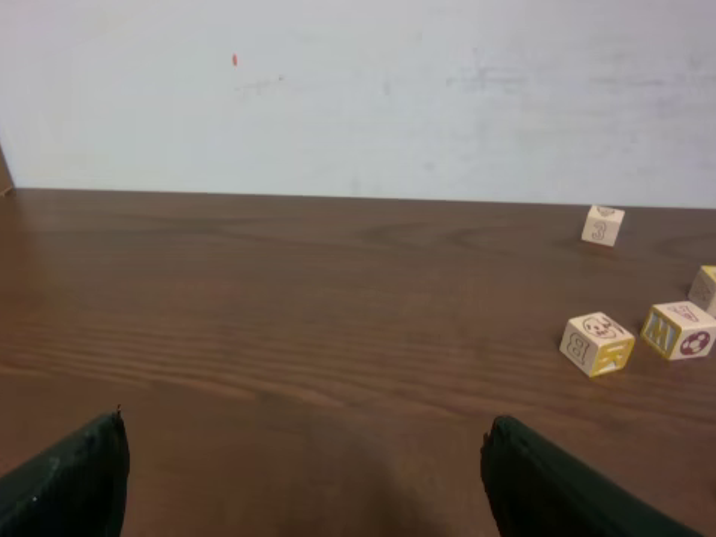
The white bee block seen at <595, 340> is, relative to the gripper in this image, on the right.
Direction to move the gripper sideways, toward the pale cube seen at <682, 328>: right.
